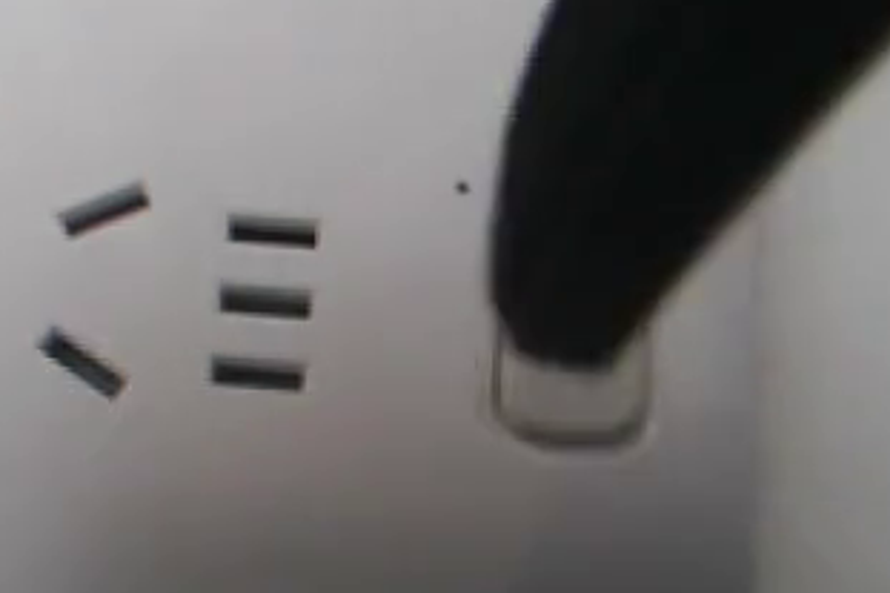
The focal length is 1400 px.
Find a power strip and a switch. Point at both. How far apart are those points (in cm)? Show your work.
Power strip: at (293, 545), depth ≈ 10.8 cm
Switch: at (573, 393), depth ≈ 11.2 cm
Offset across the image ≈ 2.5 cm
Depth offset = 11.2 - 10.8 = 0.4 cm
Distance = √(offset across the image² + depth offset²) = √(2.5² + 0.4²) = 2.5 cm
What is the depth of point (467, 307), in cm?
11.4
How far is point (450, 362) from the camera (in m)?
0.112
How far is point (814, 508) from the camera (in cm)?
14.6
